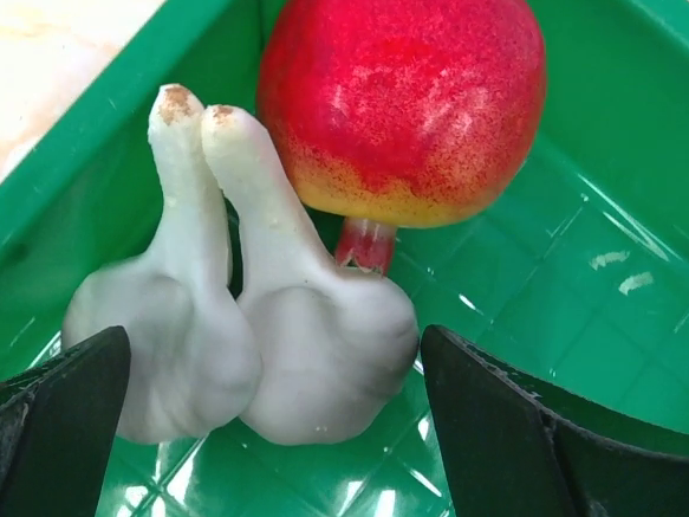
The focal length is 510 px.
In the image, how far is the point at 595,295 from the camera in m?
0.183

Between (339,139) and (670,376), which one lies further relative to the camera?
(670,376)

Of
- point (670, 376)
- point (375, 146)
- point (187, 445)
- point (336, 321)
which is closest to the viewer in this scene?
point (375, 146)

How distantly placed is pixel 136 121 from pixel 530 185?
0.131 meters

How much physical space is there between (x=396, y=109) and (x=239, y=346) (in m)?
0.070

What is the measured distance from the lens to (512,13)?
4.46 inches

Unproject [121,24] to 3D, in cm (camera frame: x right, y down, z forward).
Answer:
(-7.6, -8.0, 16.8)

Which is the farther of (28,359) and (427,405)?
(427,405)

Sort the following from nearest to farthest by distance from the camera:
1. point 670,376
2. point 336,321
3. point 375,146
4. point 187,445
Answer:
1. point 375,146
2. point 336,321
3. point 187,445
4. point 670,376

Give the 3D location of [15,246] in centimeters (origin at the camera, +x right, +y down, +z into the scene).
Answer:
(-7.1, -0.3, 10.3)

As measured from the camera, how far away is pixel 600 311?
18.3 centimetres

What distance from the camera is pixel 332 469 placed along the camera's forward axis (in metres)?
0.164

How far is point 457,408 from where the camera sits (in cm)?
12.1

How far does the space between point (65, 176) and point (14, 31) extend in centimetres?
9.8

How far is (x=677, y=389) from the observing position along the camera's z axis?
185 millimetres

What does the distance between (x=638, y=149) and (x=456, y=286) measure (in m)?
0.066

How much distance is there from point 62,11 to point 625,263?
0.212 m

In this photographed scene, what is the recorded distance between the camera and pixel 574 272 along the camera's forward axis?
0.600 ft

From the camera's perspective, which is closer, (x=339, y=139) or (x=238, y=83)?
(x=339, y=139)

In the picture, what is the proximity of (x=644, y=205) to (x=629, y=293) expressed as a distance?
0.100 ft

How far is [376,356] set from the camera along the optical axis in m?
0.137

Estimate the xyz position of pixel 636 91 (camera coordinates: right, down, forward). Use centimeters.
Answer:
(7.7, -4.4, 14.4)

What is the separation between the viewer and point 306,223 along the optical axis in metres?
0.126
